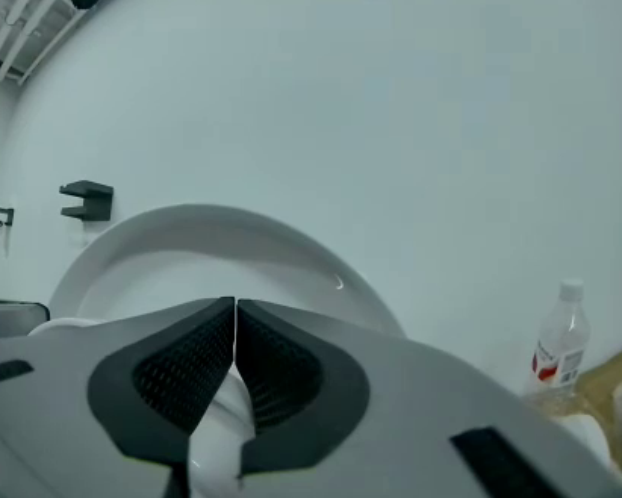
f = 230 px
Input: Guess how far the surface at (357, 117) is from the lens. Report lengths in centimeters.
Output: 37.3 cm.
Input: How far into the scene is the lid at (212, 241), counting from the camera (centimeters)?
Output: 17.0 cm.
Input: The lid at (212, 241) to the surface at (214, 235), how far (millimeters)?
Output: 6 mm.
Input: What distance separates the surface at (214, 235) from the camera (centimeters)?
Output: 16.7 cm.
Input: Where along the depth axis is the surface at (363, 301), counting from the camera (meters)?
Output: 0.146 m.
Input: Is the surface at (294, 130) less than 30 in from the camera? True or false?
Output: True.
